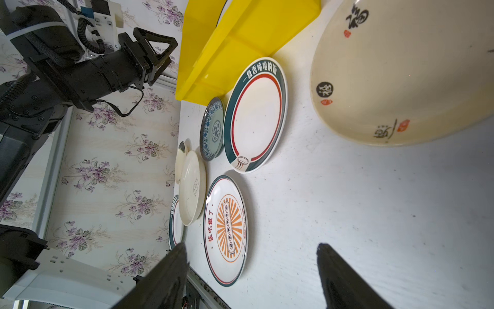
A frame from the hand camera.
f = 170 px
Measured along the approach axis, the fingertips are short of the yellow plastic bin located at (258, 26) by 21 centimeters.
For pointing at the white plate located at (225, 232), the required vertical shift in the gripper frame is down.
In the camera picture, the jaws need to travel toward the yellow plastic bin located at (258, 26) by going up.
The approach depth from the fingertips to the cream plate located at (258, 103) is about 24 centimeters.
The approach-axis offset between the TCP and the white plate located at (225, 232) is 18 centimeters.
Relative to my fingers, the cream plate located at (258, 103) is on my right.
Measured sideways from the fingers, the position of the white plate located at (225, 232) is 5 centimeters left.
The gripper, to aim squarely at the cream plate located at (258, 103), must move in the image up.
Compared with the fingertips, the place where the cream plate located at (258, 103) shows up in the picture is higher.
